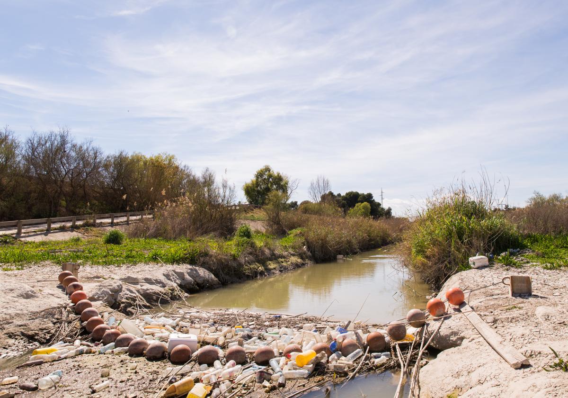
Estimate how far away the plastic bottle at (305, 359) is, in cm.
484.8
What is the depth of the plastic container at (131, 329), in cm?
625.0
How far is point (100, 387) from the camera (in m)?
4.379
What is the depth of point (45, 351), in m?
5.566
